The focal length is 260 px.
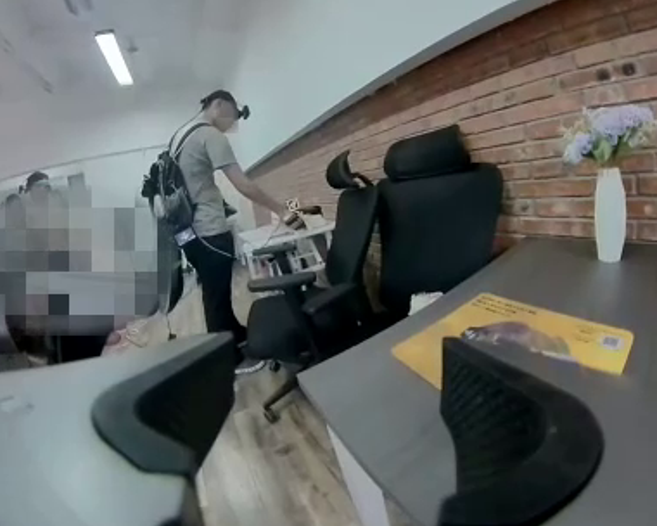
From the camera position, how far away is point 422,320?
1.540 feet

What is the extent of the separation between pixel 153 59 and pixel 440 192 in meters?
3.947

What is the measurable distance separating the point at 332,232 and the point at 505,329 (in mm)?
1201

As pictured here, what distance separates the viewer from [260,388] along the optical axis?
4.736ft

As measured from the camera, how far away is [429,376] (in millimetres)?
336

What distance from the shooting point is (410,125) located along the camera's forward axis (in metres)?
0.984

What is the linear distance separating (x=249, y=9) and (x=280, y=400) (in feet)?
10.710

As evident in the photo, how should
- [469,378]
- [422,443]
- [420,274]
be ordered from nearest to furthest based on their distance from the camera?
[469,378], [422,443], [420,274]

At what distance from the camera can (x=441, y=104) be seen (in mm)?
819

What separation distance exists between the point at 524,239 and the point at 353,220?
69.4 cm

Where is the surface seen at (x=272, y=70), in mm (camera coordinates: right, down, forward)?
(-469, -1530, 1709)

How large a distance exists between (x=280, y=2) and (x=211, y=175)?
139.6cm

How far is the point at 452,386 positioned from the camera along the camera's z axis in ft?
0.284

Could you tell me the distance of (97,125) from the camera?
2.771 meters

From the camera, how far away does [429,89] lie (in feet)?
2.723

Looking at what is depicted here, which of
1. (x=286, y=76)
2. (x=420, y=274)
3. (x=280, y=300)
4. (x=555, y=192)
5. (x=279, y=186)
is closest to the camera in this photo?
(x=555, y=192)

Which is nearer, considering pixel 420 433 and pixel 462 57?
pixel 420 433

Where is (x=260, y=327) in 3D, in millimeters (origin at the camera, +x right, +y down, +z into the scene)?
(-305, 297, 1168)

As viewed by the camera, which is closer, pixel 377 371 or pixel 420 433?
pixel 420 433

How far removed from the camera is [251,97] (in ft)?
7.770

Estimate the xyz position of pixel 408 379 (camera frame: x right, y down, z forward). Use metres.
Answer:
(0.107, 0.161, 0.341)

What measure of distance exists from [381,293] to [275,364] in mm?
882

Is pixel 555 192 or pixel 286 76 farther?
pixel 286 76
